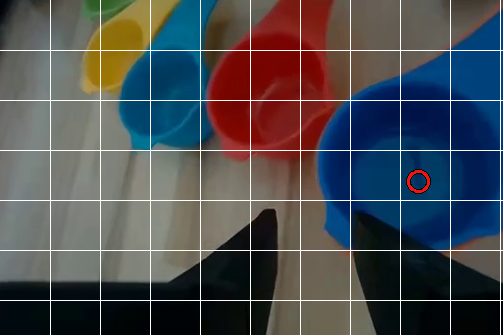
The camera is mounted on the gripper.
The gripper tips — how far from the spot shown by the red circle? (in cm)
8.9 cm.

